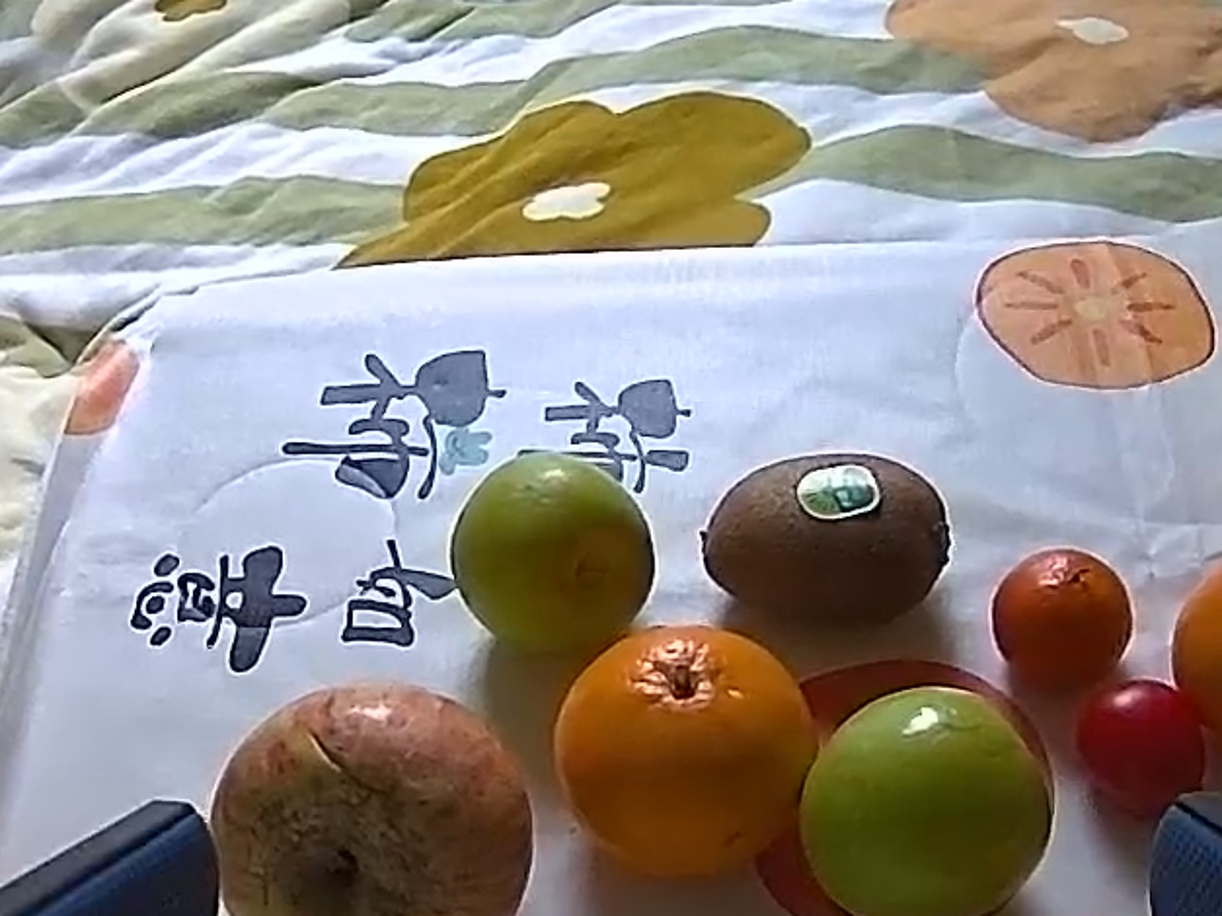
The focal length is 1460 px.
Suppose the green citrus at [554, 550] leans over sideways onto the stickered kiwi at [827, 540]. Which side of the green citrus at [554, 550] should be propped, right or left, camera's view?
=> right
Picture a shutter sliding up over the image from the bottom. Which gets covered first: the green apple at [924, 809] or the stickered kiwi at [827, 540]?
=> the green apple
Pick the item nearer the photo's right edge: the green citrus at [554, 550] or the stickered kiwi at [827, 540]?
=> the stickered kiwi
Treating the image as a 2D array with row 0 at the bottom, is the green citrus at [554, 550] in a lower-numbered row than the reddish apple at [373, 842]?
=> no
If the green apple at [924, 809] drifted to the left in the image, would it gain clearance from the reddish apple at [373, 842]?
=> no
To turn away from the green apple at [924, 809], should the wrist camera pan left or right?
=> left
